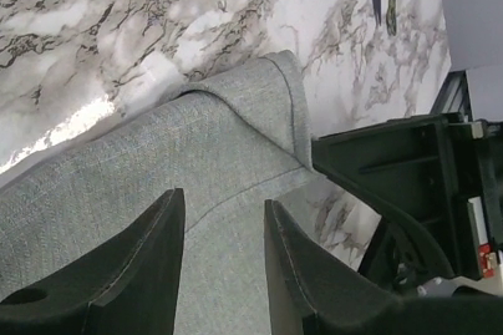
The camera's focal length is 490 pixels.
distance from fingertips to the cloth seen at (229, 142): 12.4 centimetres.
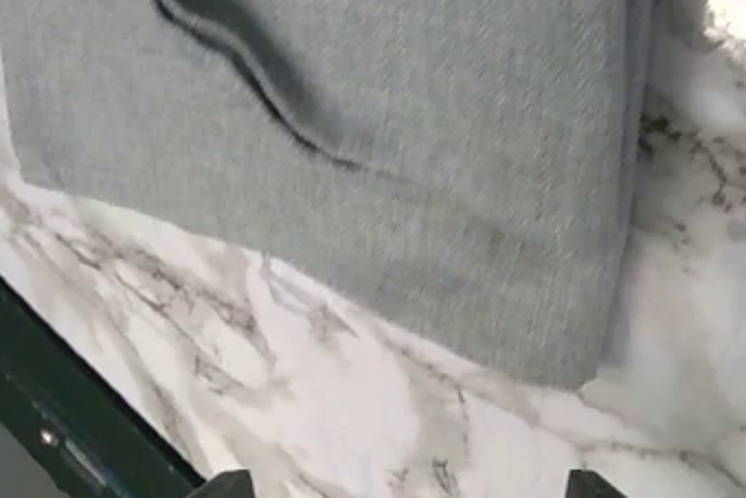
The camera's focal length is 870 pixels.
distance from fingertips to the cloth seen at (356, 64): 11.7 centimetres.
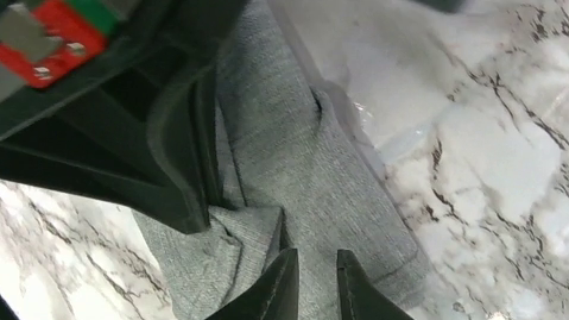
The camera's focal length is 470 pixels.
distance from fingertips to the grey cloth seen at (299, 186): 3.3 centimetres.
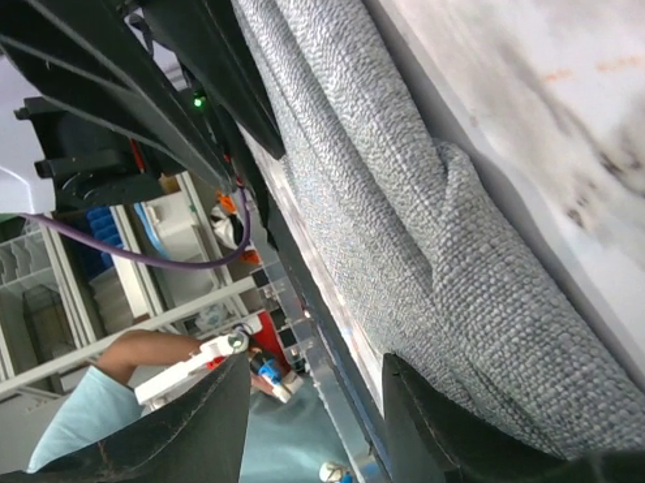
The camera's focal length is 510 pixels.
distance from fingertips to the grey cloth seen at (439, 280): 7.0 centimetres.
